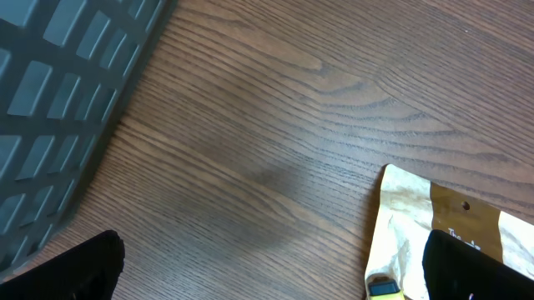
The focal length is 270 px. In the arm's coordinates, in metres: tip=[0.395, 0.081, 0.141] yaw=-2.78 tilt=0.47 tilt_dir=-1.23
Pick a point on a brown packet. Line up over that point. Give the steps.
Brown packet: at (423, 207)
Going straight down, the gripper lands at: (265, 191)
Gap right in the image: about 0.131 m
Gap up in the image: about -0.011 m
Image right, in the arm's axes = (cos(yaw), sin(yaw)) = (cos(-2.78), sin(-2.78)) = (-0.935, -0.354)
Image up, in the arm's axes = (-sin(yaw), cos(yaw)) = (0.354, -0.935)
Move = gap right * image right + gap up * image up = 0.131 * (-0.935, -0.354) + (-0.011) * (0.354, -0.935) = (-0.126, -0.036) m
Target = tip + move = (0.395, 0.081) + (-0.126, -0.036) = (0.269, 0.045) m
Length of the move = sqrt((-0.126)^2 + (-0.036)^2) = 0.131 m
Lined up already (within 0.02 m)? 0.131 >= 0.02, so no
